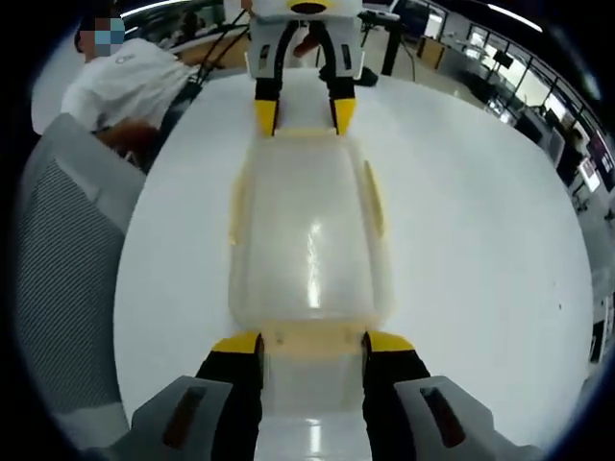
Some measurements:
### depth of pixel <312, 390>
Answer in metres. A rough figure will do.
0.11 m.

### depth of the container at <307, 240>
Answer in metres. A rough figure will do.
0.15 m.

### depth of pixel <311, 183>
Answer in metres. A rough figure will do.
0.17 m.

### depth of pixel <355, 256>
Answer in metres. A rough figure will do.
0.15 m.

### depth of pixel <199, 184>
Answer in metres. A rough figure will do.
0.17 m.

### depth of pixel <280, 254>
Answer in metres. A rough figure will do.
0.15 m.

